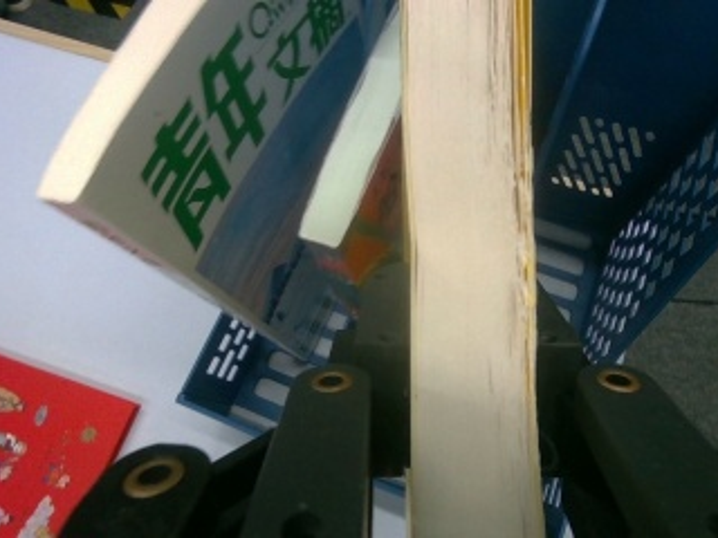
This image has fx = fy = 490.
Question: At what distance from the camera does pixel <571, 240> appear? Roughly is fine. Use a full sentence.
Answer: The estimated depth of pixel <571, 240> from the camera is 41 cm.

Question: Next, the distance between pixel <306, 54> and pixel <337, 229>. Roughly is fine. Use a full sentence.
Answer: Taking depth into account, pixel <306, 54> and pixel <337, 229> are 13 cm apart.

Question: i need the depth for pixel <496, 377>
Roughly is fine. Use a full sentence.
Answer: The distance from the camera to pixel <496, 377> is 7 cm.

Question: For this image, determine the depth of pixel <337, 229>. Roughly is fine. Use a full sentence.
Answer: The depth of pixel <337, 229> is 17 cm.

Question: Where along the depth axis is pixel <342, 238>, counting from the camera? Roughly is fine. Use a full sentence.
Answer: Pixel <342, 238> has a depth from the camera of 17 cm.

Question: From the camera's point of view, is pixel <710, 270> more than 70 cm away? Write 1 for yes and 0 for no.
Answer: 1

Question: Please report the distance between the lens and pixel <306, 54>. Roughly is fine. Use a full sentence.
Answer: The depth of pixel <306, 54> is 26 cm.

